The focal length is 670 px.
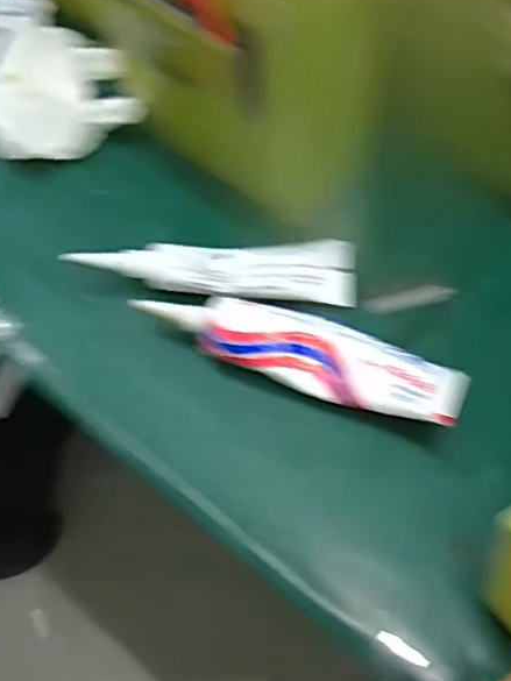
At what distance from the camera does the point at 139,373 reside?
1.308 ft

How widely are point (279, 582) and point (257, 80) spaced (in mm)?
247

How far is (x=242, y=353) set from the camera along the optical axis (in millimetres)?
367

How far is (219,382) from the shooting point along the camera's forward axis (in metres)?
0.388

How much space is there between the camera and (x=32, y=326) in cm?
41.8

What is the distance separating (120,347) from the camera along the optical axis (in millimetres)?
408

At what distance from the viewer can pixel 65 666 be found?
1.046 metres

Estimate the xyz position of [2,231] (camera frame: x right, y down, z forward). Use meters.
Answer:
(-0.161, -0.063, 0.467)

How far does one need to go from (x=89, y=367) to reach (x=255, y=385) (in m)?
0.099

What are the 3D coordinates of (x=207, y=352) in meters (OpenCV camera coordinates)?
(-0.025, 0.010, 0.370)

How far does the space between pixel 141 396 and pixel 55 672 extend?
869mm

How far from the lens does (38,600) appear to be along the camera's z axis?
1061 millimetres

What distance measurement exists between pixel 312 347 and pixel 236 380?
0.178 ft

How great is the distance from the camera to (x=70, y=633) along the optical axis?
3.499 ft

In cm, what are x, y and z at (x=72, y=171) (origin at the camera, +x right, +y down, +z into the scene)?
(-11.9, -10.4, 48.5)

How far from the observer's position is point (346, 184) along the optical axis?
41.6 centimetres
